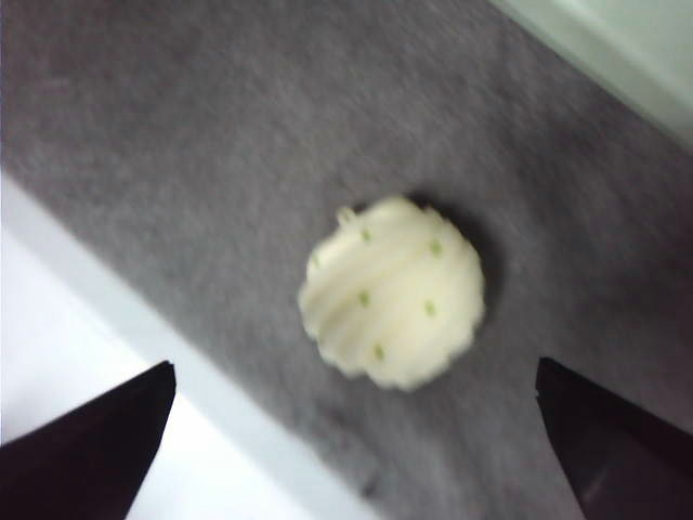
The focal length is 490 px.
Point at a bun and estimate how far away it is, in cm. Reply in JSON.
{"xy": [392, 290], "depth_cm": 14.4}
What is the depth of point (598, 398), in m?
0.099
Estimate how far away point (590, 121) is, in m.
0.152
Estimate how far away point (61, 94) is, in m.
0.188
